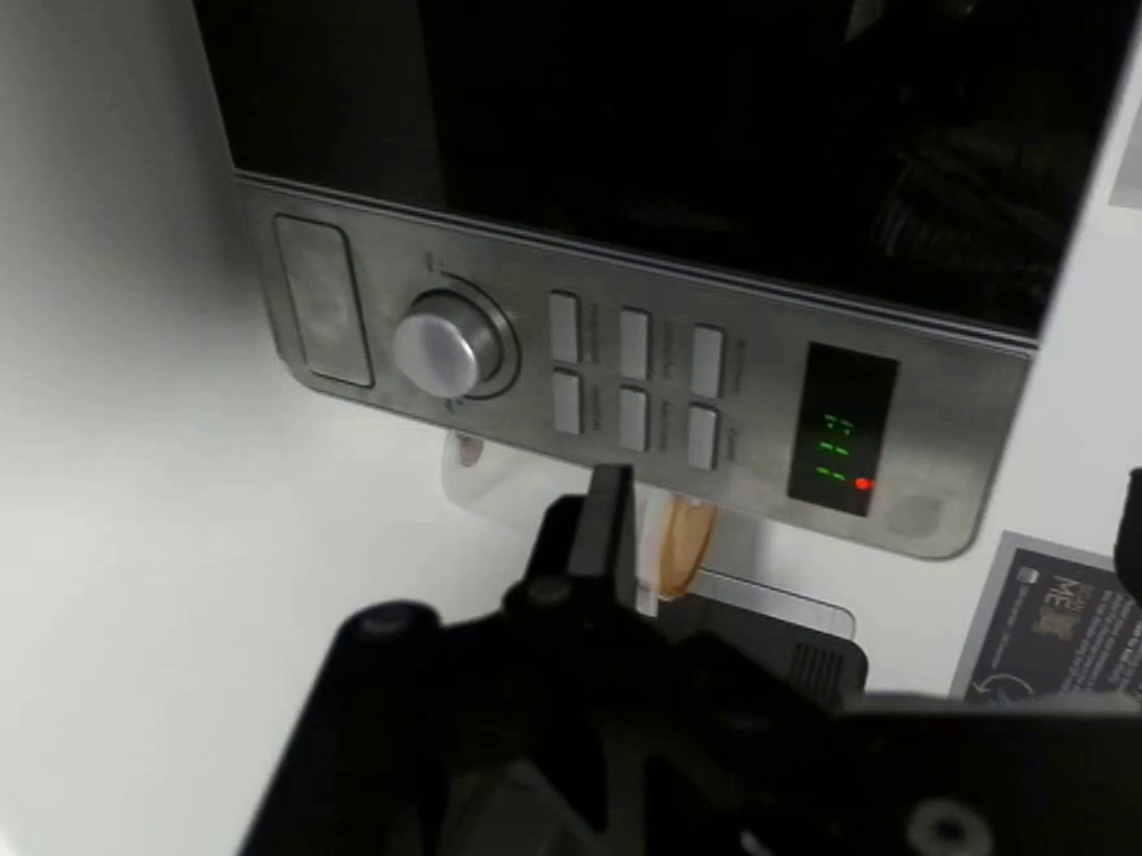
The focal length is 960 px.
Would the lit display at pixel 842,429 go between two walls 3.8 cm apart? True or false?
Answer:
True
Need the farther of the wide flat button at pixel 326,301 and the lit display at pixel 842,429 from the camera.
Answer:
The wide flat button
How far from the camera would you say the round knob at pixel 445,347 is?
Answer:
Roughly 28.3 cm
